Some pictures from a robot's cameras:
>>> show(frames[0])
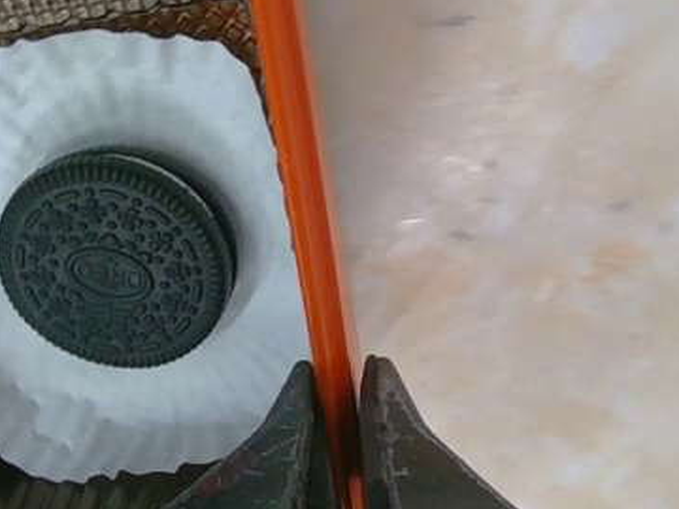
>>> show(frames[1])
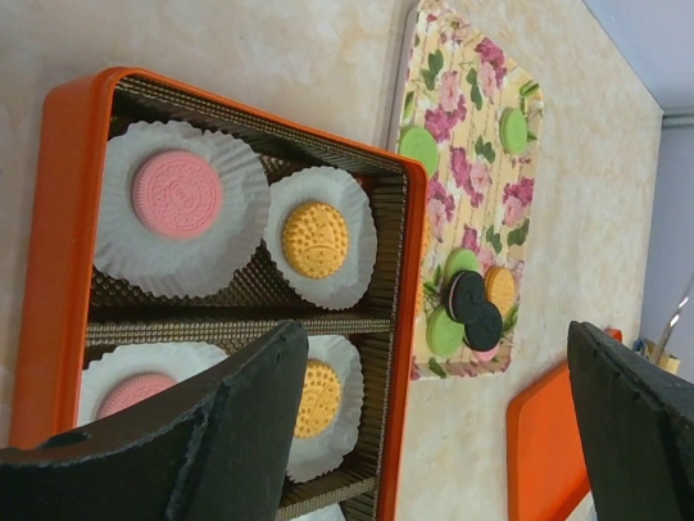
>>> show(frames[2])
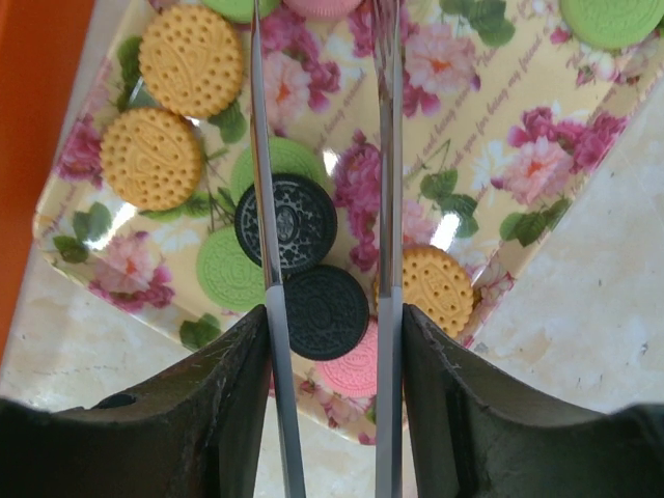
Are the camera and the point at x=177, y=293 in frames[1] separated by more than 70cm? No.
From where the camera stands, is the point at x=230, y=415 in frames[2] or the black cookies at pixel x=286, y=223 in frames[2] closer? In the comparison between the point at x=230, y=415 in frames[2] and the black cookies at pixel x=286, y=223 in frames[2], the closer to the camera is the point at x=230, y=415 in frames[2].
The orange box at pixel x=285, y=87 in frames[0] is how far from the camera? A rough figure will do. The estimated depth of the orange box at pixel x=285, y=87 in frames[0] from the camera is 11cm.
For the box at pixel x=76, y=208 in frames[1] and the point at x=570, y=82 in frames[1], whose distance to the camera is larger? Looking at the box at pixel x=76, y=208 in frames[1] and the point at x=570, y=82 in frames[1], the one further back is the point at x=570, y=82 in frames[1].
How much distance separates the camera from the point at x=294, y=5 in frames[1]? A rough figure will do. The distance between the lens and the point at x=294, y=5 in frames[1] is 35cm.
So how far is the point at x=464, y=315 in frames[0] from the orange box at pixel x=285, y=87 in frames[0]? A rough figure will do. distance from the point at x=464, y=315 in frames[0] to the orange box at pixel x=285, y=87 in frames[0] is roughly 11cm
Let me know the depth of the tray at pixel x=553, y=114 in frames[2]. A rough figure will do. The tray at pixel x=553, y=114 in frames[2] lies at roughly 21cm from the camera.
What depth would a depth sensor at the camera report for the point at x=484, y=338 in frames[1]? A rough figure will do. The camera's distance to the point at x=484, y=338 in frames[1] comes out to 49cm.
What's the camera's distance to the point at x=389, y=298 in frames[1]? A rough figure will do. The distance from the camera to the point at x=389, y=298 in frames[1] is 37cm.
